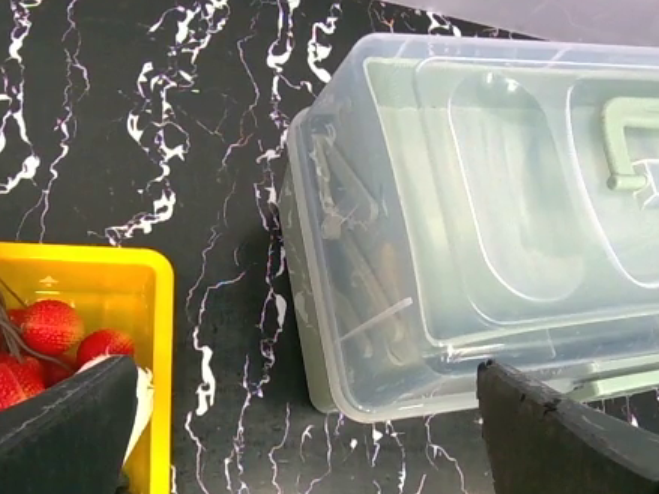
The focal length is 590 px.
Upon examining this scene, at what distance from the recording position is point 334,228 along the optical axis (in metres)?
0.36

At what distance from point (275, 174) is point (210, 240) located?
0.281 feet

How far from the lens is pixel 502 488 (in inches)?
4.97

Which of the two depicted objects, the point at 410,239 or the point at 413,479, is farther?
the point at 413,479

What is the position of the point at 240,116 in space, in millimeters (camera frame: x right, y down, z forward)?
(-79, -115, 527)

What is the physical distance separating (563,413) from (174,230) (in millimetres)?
406

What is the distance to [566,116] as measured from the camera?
14.15 inches

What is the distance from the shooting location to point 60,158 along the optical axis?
46.4cm

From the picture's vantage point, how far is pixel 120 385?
5.26 inches

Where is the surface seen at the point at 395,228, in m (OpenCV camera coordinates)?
(0.033, -0.009, 0.301)

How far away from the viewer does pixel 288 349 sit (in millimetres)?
464

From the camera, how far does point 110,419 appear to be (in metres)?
0.13

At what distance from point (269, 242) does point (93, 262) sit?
15.3 centimetres

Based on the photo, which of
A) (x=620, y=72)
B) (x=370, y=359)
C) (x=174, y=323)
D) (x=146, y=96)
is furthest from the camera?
(x=146, y=96)

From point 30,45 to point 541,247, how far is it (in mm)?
435

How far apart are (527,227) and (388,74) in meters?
0.12

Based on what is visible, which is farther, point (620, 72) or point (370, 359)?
point (620, 72)

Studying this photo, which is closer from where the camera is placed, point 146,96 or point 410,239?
point 410,239

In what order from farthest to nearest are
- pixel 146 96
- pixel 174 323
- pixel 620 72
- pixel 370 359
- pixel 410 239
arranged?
pixel 146 96 > pixel 174 323 > pixel 620 72 > pixel 370 359 > pixel 410 239

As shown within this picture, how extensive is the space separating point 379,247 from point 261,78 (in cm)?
29.6

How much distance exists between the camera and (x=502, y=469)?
0.419 ft

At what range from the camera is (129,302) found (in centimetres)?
43.5

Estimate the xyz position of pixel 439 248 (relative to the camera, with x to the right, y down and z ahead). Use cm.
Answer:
(5.6, 0.1, 30.6)
